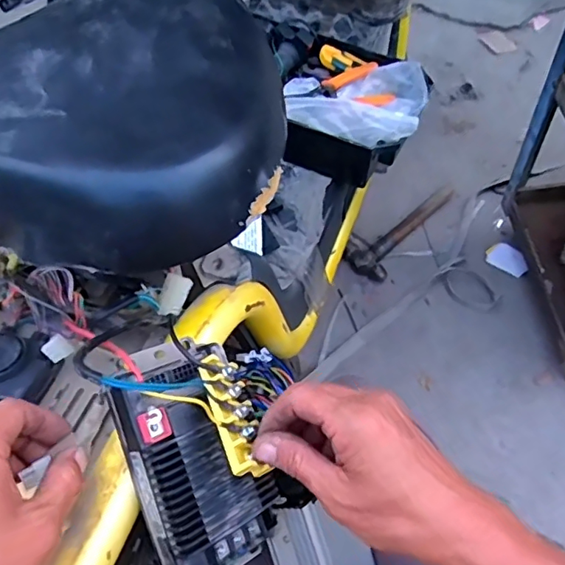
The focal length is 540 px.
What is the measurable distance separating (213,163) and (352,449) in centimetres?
19.7

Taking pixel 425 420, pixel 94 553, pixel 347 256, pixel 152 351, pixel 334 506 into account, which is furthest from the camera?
pixel 347 256

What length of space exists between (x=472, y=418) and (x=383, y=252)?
1.192 feet

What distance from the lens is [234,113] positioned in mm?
376

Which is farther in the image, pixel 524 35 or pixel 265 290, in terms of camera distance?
pixel 524 35

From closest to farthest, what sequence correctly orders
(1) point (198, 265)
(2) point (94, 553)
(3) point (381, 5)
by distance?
(2) point (94, 553)
(1) point (198, 265)
(3) point (381, 5)

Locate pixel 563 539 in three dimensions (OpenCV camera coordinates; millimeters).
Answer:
(448, 409, 864)

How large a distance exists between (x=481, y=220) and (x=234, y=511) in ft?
3.04

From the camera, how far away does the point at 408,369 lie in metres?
1.00

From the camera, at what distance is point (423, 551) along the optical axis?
0.31 metres

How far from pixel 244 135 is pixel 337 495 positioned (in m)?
0.24

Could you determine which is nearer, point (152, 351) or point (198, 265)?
point (152, 351)

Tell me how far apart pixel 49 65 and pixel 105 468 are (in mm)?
290

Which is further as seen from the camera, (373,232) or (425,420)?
(373,232)

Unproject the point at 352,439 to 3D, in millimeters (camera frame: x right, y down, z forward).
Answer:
(40, 91, 313)

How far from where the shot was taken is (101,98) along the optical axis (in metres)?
0.37

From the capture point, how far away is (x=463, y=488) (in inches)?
12.81

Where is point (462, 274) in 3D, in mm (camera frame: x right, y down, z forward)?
(353, -17, 1066)

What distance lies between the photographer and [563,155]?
3.604ft

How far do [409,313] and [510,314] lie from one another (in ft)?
0.63

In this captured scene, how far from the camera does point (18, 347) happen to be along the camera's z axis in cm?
45.3

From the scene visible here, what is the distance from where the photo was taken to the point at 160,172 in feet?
1.11

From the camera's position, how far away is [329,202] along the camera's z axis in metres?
0.76
